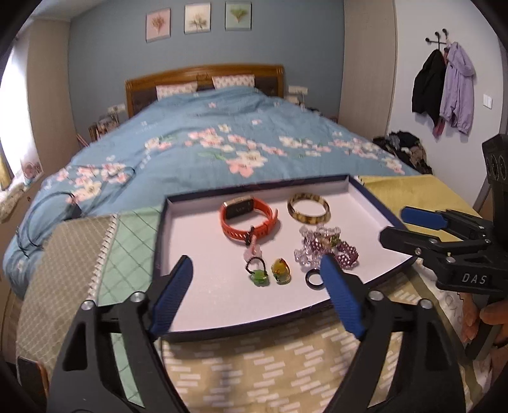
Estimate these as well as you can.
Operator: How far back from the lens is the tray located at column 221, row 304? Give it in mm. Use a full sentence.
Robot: The tray located at column 221, row 304 has a depth from the camera of 163 mm.
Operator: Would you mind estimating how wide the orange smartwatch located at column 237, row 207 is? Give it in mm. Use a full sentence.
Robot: In reality, the orange smartwatch located at column 237, row 207 is 69 mm wide.
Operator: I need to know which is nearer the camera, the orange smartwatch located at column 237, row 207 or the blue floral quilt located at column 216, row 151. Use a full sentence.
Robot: Out of the orange smartwatch located at column 237, row 207 and the blue floral quilt located at column 216, row 151, closest to the camera is the orange smartwatch.
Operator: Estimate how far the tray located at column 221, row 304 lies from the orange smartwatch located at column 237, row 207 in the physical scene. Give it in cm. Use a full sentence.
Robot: In the real scene, the orange smartwatch located at column 237, row 207 and the tray located at column 221, row 304 are separated by 12.8 cm, point to point.
